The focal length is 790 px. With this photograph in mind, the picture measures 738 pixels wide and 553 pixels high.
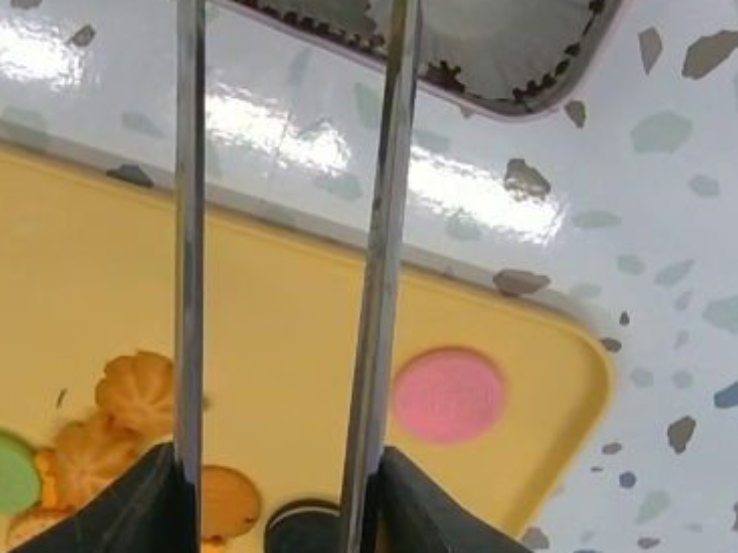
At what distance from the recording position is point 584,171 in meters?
0.289

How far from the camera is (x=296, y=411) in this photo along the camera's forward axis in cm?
32.6

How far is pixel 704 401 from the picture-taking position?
1.105 feet

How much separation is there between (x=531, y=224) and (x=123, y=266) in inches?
5.94

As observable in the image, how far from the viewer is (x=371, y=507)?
125 millimetres

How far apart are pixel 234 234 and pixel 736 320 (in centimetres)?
19.6

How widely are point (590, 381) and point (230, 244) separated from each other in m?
0.152

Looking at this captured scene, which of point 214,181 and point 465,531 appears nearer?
point 465,531

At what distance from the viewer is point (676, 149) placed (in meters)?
0.287

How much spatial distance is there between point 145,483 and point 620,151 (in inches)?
8.73

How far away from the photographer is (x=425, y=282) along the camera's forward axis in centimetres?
29.8

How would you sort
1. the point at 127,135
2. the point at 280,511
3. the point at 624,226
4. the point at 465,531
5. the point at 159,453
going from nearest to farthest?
the point at 465,531, the point at 159,453, the point at 127,135, the point at 624,226, the point at 280,511

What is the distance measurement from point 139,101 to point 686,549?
0.314 meters

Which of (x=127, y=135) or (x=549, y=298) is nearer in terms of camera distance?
(x=127, y=135)

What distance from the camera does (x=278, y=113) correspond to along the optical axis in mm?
273

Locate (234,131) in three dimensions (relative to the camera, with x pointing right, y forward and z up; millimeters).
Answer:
(-47, 275, 49)

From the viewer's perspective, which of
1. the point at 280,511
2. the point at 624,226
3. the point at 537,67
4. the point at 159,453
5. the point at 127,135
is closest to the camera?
the point at 159,453

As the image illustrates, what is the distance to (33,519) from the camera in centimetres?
33.4

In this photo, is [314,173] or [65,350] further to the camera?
[65,350]

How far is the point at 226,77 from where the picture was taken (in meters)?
0.267

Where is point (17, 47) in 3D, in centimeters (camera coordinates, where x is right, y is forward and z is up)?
(-11.6, 25.7, 7.5)

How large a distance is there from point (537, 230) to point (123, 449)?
0.186 metres

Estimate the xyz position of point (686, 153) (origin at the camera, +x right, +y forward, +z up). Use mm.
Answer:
(107, 288, 41)
